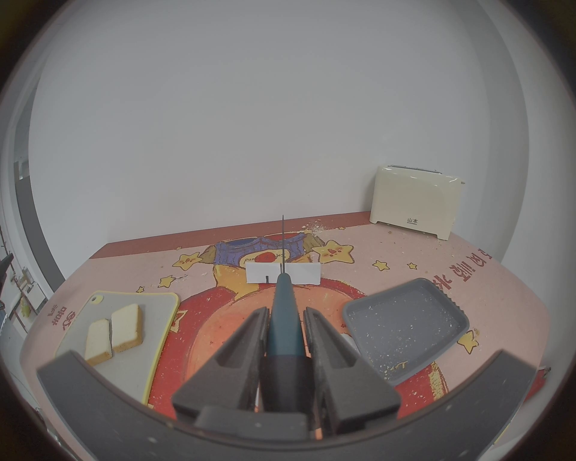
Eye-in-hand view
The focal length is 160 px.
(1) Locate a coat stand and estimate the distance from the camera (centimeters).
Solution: not in frame
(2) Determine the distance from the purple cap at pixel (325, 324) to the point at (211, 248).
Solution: purple cap not found
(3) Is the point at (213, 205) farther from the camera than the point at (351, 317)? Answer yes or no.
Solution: yes
